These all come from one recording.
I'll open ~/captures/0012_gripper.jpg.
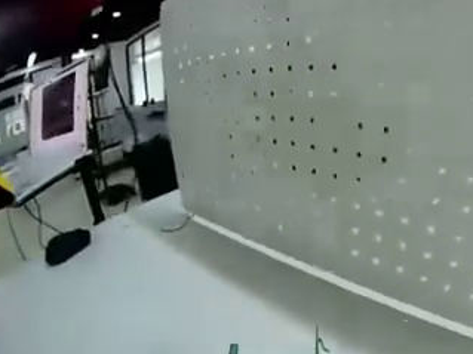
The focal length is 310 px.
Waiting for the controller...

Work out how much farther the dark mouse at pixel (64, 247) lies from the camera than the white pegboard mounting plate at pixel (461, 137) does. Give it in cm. 30.1
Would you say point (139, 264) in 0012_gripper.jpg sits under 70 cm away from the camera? yep
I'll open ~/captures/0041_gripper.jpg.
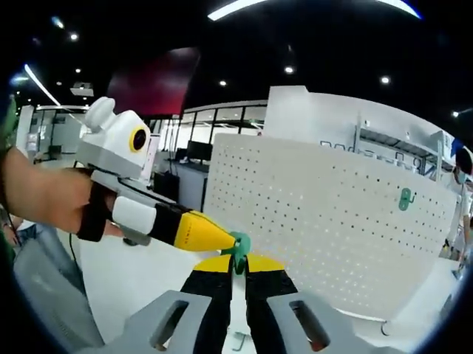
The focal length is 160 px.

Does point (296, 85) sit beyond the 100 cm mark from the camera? yep
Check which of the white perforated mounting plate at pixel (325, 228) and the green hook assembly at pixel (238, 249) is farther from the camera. white perforated mounting plate
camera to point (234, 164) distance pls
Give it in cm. 42.3
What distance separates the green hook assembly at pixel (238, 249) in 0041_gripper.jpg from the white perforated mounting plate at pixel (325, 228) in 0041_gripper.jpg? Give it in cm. 24.4
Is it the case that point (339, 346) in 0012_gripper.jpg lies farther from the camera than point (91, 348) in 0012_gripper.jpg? nope
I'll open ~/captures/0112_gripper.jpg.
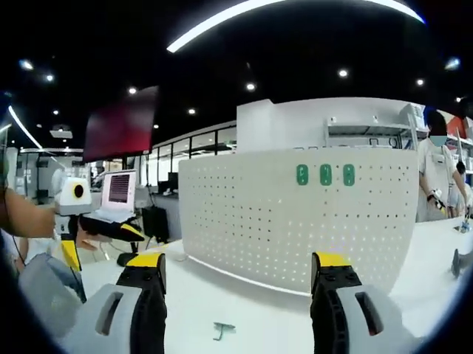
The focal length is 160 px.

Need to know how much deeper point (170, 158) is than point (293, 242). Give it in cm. 484.0
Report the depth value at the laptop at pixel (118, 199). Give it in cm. 67.6
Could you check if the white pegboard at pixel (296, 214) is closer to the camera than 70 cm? yep
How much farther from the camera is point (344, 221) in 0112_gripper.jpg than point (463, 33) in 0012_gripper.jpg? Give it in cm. 10.4
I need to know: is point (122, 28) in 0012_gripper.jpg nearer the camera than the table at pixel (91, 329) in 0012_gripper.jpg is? nope
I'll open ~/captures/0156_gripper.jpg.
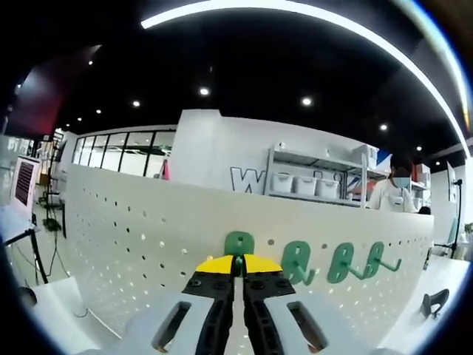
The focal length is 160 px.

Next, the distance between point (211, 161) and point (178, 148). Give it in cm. 61.1
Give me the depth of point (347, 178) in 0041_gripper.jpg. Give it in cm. 25.2
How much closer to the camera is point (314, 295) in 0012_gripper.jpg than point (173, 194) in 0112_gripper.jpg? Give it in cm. 227.4
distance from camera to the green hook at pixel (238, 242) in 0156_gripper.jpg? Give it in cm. 12.7
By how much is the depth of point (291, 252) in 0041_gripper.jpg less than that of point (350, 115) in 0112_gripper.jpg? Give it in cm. 168.0
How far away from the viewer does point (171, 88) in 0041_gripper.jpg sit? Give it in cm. 49.2
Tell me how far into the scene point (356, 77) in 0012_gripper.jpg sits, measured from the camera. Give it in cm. 24.3
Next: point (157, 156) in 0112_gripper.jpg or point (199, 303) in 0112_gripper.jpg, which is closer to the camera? point (199, 303) in 0112_gripper.jpg
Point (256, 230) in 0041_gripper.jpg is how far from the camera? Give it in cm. 38.8
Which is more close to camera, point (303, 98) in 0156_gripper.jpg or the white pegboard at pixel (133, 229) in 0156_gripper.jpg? white pegboard at pixel (133, 229) in 0156_gripper.jpg
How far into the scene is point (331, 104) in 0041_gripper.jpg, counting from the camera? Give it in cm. 210.7
